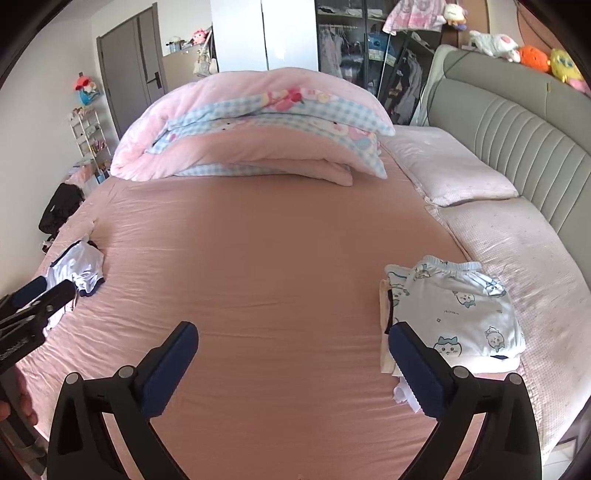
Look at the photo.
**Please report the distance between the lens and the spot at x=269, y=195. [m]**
0.600 m

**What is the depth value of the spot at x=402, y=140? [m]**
0.807 m

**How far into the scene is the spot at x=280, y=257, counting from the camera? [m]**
0.446 m

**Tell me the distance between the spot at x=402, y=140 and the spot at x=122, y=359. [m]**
1.149 m

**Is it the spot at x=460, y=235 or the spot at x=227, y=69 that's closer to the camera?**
the spot at x=460, y=235

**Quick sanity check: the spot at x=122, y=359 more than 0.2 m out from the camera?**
yes

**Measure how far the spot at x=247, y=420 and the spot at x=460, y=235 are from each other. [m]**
0.587 m

